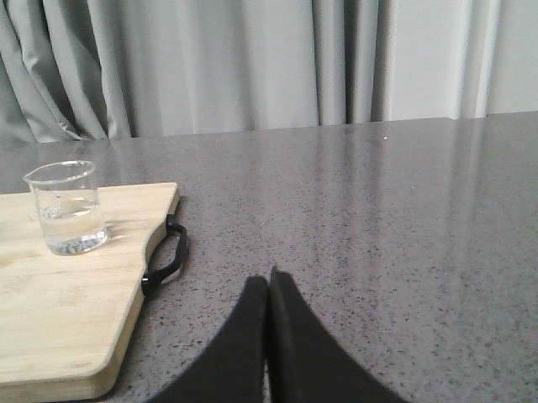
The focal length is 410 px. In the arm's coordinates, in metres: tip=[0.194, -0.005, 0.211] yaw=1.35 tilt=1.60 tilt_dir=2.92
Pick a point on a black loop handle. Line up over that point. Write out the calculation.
Black loop handle: pixel (152, 279)
Where the gripper would land: below the image
Offset right in the image: about -0.090 m
Offset up in the image: about 0.155 m
Image right, in the arm's axes = (cos(yaw), sin(yaw)) = (cos(1.35), sin(1.35)) = (0.219, 0.976)
Image up, in the arm's axes = (-sin(yaw), cos(yaw)) = (-0.976, 0.219)
Move = offset right * image right + offset up * image up = -0.090 * (0.219, 0.976) + 0.155 * (-0.976, 0.219) = (-0.171, -0.054) m
Goal = tip + move = (0.194, -0.005) + (-0.171, -0.054) = (0.023, -0.059) m
Length of the move = sqrt((-0.171)^2 + (-0.054)^2) = 0.179 m
Already lined up (within 0.02 m)? 0.179 >= 0.02, so no
